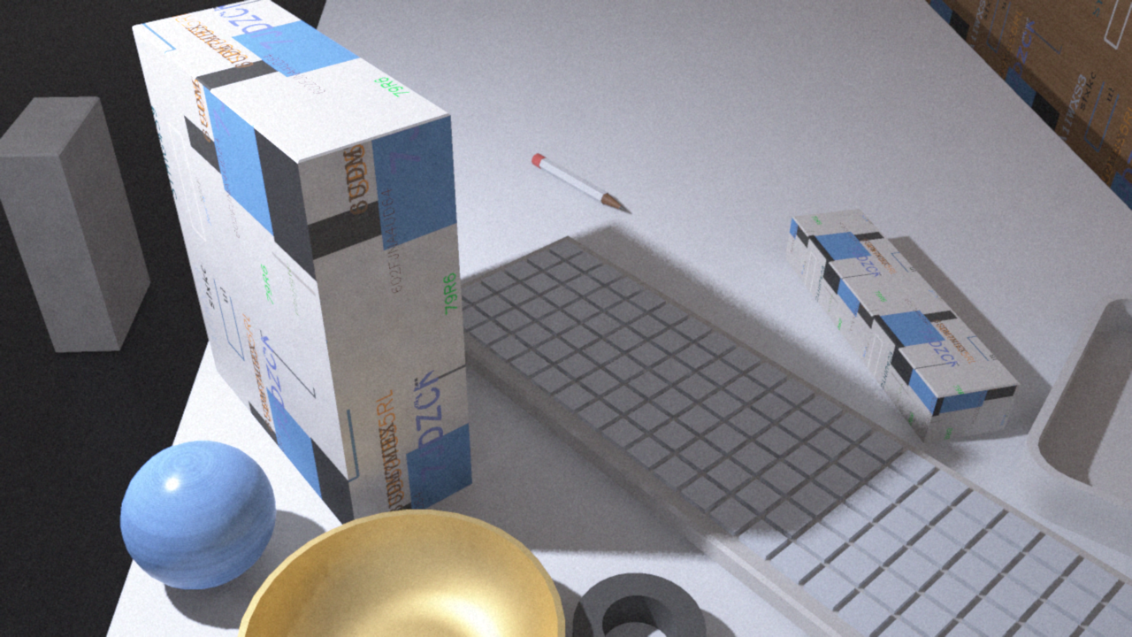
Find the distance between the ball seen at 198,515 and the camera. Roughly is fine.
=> Roughly 17 inches.
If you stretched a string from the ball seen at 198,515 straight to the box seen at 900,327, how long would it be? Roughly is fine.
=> Roughly 15 inches.
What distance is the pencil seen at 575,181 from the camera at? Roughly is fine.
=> Roughly 31 inches.
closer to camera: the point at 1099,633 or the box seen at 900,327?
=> The point at 1099,633.
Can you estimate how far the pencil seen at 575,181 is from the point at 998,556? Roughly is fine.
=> Roughly 16 inches.
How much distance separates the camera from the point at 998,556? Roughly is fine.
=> Roughly 19 inches.
